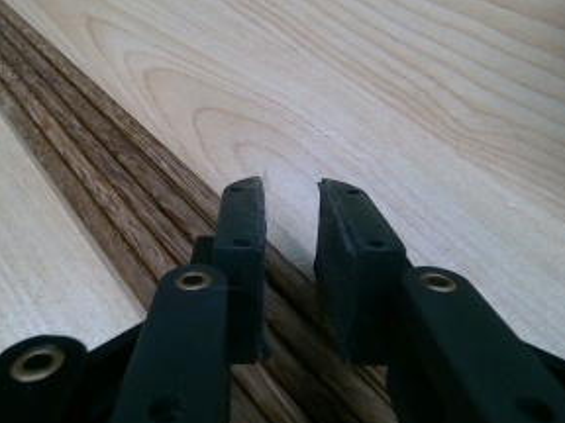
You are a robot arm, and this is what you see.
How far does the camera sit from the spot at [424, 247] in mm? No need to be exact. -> around 119 millimetres
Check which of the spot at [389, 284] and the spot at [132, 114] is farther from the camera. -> the spot at [132, 114]
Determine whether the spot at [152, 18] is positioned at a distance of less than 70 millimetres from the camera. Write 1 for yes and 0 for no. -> 0
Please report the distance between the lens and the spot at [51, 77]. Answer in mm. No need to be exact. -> around 152 millimetres
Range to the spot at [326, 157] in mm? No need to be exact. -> around 134 millimetres
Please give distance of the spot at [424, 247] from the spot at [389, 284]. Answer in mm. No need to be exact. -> around 47 millimetres
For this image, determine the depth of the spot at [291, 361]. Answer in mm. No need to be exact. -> around 99 millimetres
